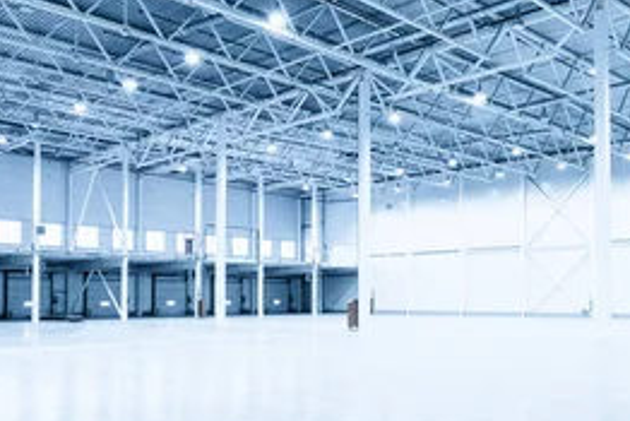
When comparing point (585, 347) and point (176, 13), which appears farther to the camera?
point (176, 13)

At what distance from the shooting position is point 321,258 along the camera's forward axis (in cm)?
4996

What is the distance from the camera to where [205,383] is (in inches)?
392

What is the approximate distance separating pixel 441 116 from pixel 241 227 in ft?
64.5

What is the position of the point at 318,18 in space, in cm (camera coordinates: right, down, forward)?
(22, -552, 2108)

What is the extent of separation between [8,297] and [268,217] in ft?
52.6

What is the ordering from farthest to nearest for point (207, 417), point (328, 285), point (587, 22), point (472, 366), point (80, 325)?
point (328, 285), point (80, 325), point (587, 22), point (472, 366), point (207, 417)

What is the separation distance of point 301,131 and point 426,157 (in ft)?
27.0

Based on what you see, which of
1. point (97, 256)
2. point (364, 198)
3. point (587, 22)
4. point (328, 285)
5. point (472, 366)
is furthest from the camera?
point (328, 285)

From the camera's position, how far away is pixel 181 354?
49.8 feet

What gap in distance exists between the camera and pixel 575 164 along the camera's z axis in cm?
3499

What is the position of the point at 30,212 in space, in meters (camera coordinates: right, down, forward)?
(-14.54, 0.23, 40.14)

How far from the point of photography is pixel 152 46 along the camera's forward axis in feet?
79.3

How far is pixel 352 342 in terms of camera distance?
1848 cm

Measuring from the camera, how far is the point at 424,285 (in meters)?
42.3

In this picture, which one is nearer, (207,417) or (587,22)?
(207,417)

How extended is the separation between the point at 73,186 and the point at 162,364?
1214 inches

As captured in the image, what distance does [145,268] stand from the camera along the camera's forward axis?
46.2m

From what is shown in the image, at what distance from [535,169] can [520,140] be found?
317 cm

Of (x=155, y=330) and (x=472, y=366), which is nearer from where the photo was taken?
(x=472, y=366)

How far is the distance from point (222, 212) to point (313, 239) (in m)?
20.1

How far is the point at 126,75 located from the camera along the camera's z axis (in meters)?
25.5

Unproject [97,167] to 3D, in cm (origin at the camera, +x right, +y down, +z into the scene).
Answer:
(-1156, -227, 4152)
